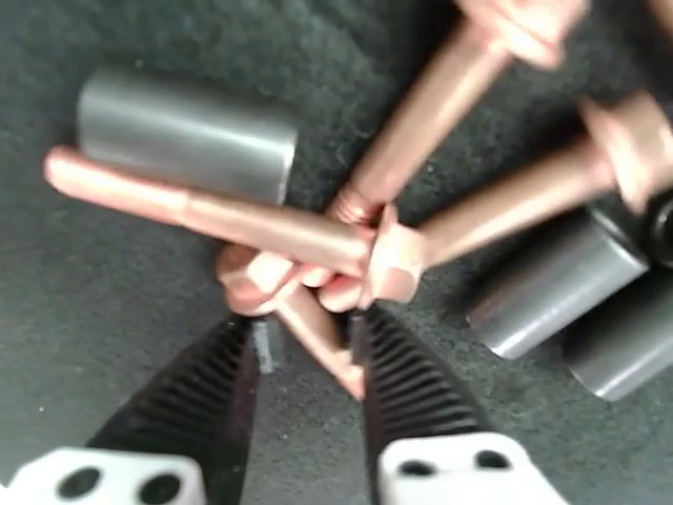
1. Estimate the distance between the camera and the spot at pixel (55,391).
approximately 15.8 cm
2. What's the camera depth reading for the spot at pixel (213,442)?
approximately 8.3 cm
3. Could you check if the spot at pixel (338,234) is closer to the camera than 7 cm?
no
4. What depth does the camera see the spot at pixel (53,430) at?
approximately 17.2 cm
